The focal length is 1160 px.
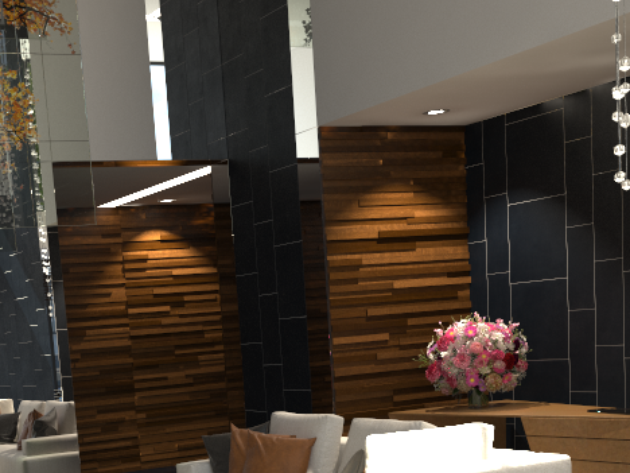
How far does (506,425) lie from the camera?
9.00 m

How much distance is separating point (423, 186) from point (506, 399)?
5.62ft

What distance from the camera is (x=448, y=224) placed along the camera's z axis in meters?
9.34

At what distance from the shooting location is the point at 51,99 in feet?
26.9

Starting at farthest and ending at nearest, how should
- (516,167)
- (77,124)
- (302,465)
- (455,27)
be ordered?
(516,167) > (77,124) > (455,27) > (302,465)

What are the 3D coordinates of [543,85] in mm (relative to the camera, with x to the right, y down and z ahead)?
(1431, -904, 8138)

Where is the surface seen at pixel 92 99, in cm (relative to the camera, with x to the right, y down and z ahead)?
(-173, -104, 936)

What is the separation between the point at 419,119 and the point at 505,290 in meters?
1.39

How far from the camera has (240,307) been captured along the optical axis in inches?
387

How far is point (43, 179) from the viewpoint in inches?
319

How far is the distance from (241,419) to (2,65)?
3531 millimetres

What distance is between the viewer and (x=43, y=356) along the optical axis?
351 inches

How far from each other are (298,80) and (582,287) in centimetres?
252

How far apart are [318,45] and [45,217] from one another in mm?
2275

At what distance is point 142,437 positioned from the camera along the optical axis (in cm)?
1239

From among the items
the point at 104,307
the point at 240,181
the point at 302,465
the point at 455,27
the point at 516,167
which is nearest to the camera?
the point at 302,465

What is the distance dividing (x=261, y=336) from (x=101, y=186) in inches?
93.0

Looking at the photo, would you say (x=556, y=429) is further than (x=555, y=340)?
No

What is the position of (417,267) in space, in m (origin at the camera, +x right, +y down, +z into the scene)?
(0.77, 0.25, 9.12)

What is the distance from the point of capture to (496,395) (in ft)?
29.9

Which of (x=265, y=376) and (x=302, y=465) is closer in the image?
(x=302, y=465)

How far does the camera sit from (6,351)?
8748mm

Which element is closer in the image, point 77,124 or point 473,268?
point 77,124
